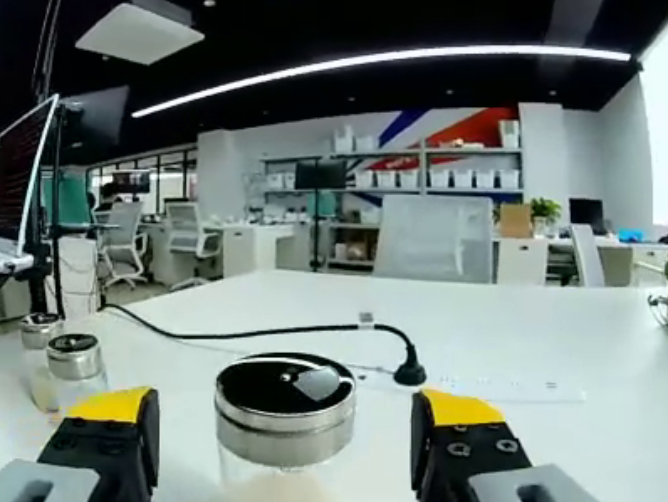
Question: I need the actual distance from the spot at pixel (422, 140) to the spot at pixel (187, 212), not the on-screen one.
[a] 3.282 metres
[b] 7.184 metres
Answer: a

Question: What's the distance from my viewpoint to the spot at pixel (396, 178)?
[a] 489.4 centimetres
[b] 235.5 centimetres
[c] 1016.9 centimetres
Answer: a

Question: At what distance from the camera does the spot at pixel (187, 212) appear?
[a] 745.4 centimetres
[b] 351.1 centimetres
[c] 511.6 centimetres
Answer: b

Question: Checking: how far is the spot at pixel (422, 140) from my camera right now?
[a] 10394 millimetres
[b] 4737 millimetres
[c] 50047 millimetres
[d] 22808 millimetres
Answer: b

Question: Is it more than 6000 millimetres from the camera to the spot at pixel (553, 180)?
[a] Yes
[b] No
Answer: b

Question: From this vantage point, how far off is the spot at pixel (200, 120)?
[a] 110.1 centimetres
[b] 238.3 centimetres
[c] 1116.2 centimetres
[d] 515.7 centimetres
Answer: d

